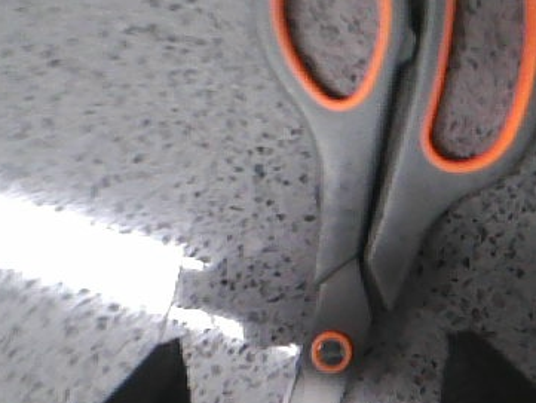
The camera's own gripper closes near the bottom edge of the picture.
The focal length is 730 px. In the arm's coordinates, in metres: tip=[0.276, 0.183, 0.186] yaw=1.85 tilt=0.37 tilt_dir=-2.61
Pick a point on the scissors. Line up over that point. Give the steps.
Scissors: pixel (386, 182)
Going straight down, the gripper lands at: (350, 315)
Error right in the image ≈ 0.010 m
Error up in the image ≈ 0.035 m
Image right, in the arm's axes = (cos(yaw), sin(yaw)) = (cos(1.85), sin(1.85)) = (-0.276, 0.961)
Image up, in the arm's axes = (-sin(yaw), cos(yaw)) = (-0.961, -0.276)
Move = error right · image right + error up · image up = 0.010 · (-0.276, 0.961) + 0.035 · (-0.961, -0.276) = (-0.036, 0.000) m
Target = tip + move = (0.276, 0.183) + (-0.036, 0.000) = (0.240, 0.183) m
Length of the move = √((-0.036)² + 0.000²) = 0.036 m
Lined up before the move (within 0.02 m)? 0.036 ≥ 0.02, so no
